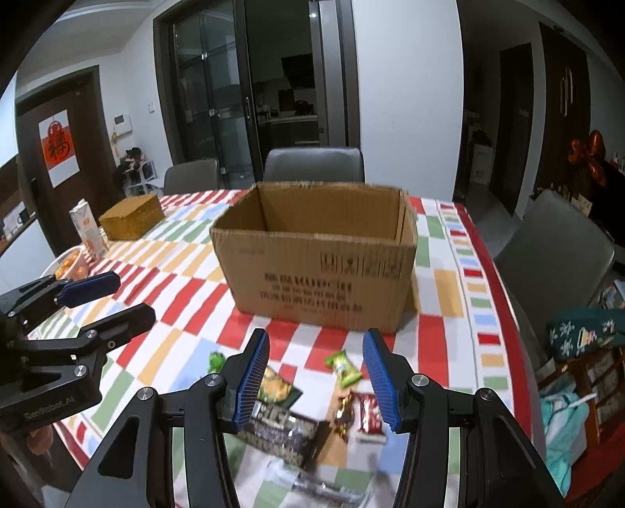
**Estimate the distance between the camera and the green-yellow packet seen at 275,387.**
25.4 cm

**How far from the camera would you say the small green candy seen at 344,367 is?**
26.6 cm

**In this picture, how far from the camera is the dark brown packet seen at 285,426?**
20.9 cm

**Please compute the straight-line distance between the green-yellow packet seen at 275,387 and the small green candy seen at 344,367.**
8.3 cm

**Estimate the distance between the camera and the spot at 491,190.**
258.8 cm

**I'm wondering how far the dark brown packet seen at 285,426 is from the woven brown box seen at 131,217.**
71.4 cm

